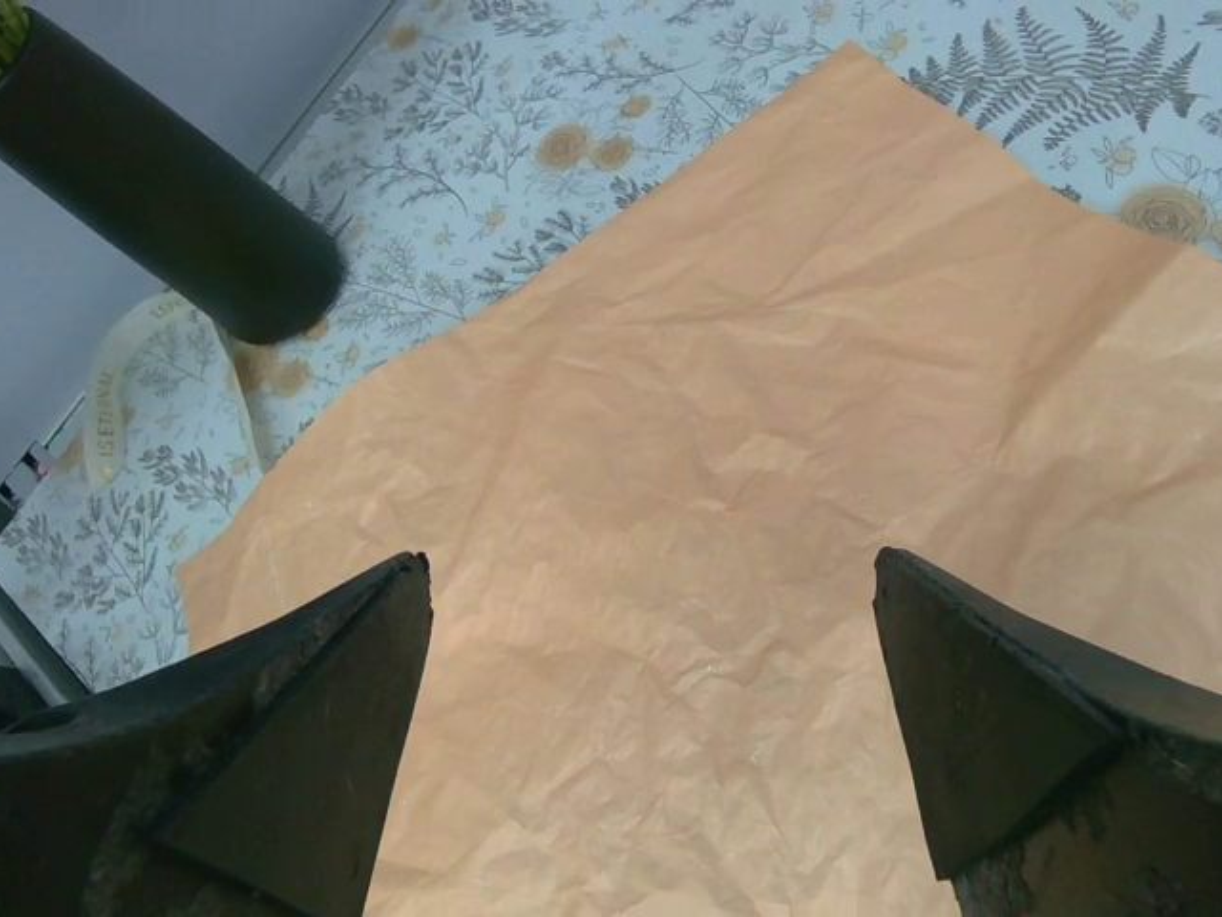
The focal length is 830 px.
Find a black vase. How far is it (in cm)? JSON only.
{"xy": [98, 144], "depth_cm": 43.0}
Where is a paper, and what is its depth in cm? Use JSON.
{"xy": [863, 354], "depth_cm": 42.1}
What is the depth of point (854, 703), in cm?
35.8
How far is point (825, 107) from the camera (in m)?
0.491
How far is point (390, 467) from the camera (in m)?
0.479
